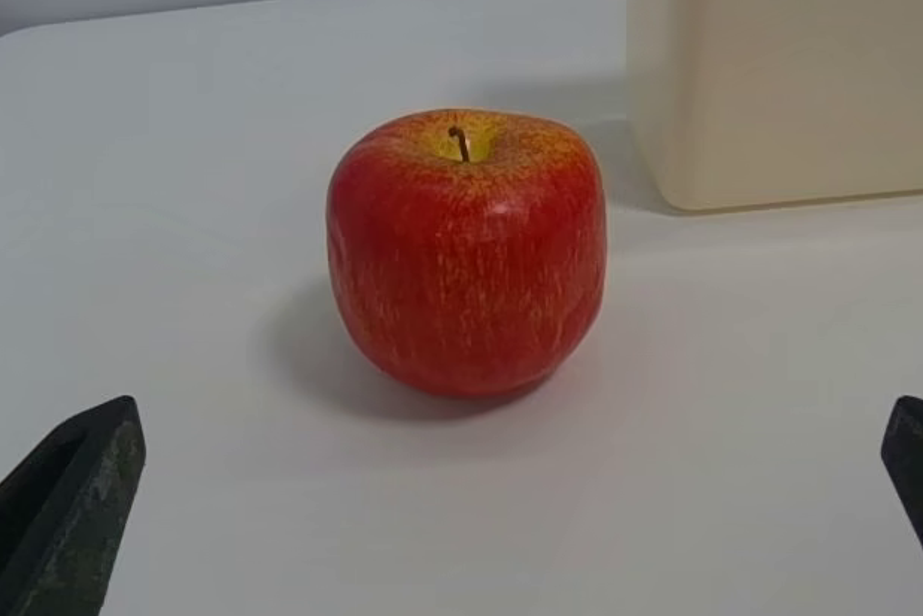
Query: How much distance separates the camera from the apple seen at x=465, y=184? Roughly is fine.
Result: 23 centimetres
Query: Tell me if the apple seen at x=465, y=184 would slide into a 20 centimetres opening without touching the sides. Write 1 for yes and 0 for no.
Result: 1
